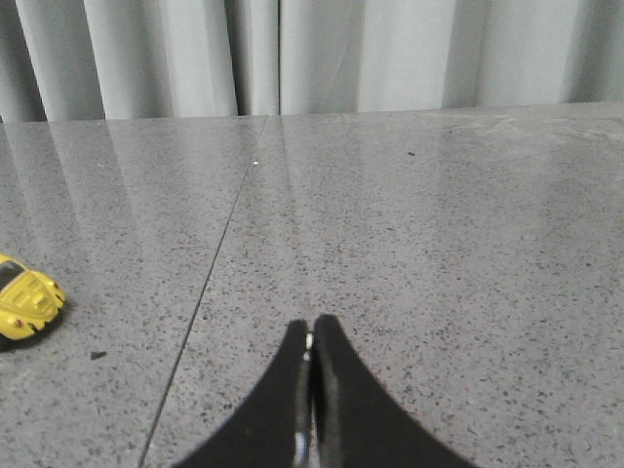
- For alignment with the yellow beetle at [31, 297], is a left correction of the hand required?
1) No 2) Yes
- 2
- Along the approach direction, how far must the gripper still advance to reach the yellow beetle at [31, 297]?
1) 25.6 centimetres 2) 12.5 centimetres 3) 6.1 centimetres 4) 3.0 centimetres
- 2
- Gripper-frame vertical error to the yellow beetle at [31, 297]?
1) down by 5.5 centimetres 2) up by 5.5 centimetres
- 1
